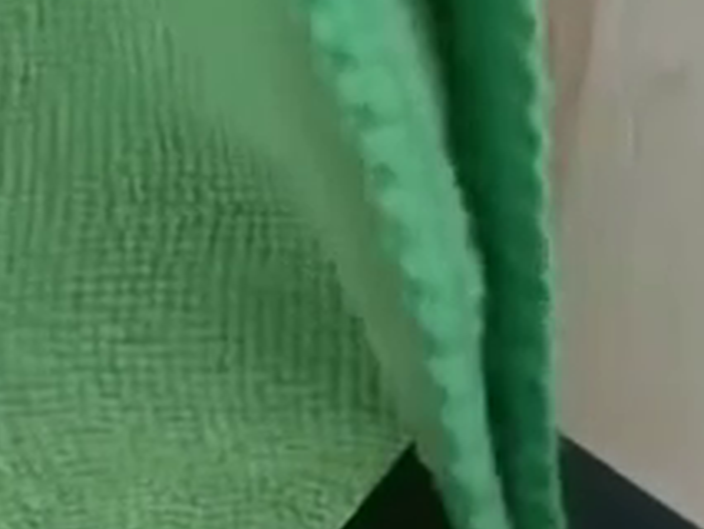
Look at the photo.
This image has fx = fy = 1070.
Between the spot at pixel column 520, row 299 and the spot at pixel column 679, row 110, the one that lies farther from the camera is the spot at pixel column 679, row 110.
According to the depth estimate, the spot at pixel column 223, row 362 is 134 mm from the camera.
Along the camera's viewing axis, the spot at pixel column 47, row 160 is 132 mm out.
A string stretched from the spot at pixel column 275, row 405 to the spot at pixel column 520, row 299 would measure 53 mm.
